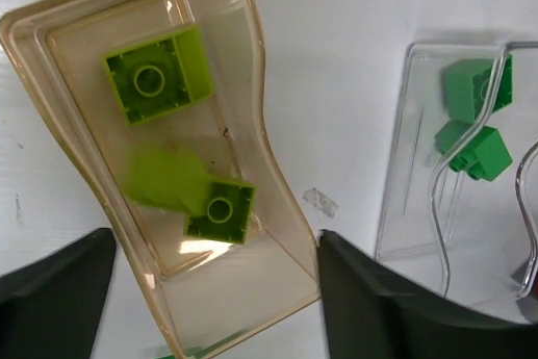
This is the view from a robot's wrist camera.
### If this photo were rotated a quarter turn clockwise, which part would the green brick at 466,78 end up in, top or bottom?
bottom

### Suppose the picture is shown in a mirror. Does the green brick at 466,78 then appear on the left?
yes

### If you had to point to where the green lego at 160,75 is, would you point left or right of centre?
left

